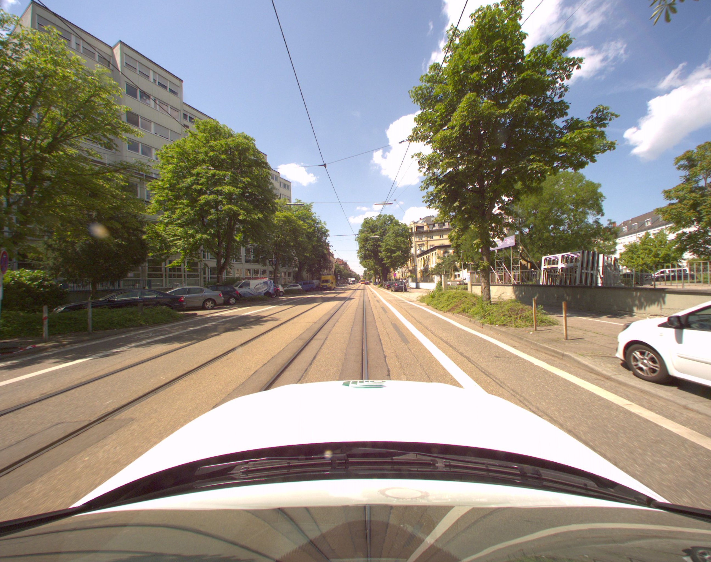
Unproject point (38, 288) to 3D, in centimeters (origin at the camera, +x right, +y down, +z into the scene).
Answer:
(-1576, 44, 1301)

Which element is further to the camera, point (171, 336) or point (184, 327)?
point (184, 327)

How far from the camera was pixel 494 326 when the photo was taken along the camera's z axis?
327 inches

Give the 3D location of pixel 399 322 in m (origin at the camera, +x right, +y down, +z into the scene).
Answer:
(1.41, 1.54, 9.68)

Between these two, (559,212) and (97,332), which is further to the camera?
(559,212)

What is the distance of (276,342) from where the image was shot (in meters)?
6.76

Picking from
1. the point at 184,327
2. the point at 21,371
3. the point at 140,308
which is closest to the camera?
the point at 21,371

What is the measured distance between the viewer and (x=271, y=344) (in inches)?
255

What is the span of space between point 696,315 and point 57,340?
1423 centimetres

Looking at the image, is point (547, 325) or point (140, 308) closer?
point (547, 325)

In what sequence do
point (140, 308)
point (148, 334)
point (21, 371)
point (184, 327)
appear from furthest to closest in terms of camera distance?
point (140, 308) → point (184, 327) → point (148, 334) → point (21, 371)

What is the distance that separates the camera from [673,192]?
28.4m

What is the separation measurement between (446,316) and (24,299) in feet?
63.8

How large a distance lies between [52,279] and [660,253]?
76.2m

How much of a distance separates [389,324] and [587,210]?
3266 centimetres

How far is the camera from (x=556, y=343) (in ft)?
19.9

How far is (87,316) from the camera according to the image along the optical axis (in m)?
9.60

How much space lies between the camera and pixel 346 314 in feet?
40.6

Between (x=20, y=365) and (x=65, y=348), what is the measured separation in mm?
1987

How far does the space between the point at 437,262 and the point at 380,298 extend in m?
26.7

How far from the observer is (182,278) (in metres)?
28.0

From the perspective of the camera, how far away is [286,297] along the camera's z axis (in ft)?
98.6

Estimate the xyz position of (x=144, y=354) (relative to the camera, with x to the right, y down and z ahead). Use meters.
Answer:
(-4.79, 1.64, 5.89)
